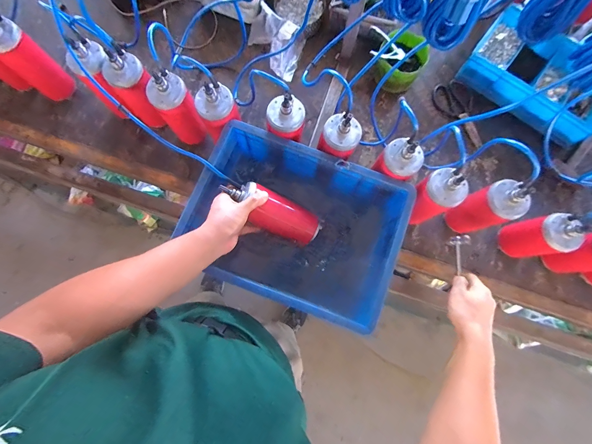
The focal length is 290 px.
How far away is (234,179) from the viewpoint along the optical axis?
1.942 feet

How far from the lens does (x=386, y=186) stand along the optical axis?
567 millimetres

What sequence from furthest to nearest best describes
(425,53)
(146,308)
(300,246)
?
(425,53) → (300,246) → (146,308)

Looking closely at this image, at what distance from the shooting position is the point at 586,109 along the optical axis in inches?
28.01

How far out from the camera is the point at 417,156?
53.7cm

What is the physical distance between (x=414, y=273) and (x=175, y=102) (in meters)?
1.080

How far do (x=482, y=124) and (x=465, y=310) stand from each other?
558 millimetres

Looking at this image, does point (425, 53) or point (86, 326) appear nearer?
point (86, 326)

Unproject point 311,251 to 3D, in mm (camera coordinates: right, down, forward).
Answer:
(32, 62, 591)

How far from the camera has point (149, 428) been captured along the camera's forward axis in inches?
9.05

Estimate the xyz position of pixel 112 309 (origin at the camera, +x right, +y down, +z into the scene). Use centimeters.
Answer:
(-23.7, 11.3, 37.0)

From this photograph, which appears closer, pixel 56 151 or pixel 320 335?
pixel 56 151

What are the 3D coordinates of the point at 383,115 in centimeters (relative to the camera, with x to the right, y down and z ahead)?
(22.9, -27.7, 74.0)

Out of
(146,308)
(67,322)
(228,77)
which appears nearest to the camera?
(67,322)

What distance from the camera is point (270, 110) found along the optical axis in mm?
545

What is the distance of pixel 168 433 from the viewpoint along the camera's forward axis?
0.764ft

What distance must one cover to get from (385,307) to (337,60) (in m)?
1.177

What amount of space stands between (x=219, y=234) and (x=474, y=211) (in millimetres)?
512

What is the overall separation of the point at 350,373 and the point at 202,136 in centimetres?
118.1

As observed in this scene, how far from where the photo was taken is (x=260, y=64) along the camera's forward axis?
0.721 metres

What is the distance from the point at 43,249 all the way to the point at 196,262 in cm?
161.2

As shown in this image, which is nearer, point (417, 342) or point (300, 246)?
point (300, 246)

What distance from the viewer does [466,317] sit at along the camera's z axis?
1.546 ft
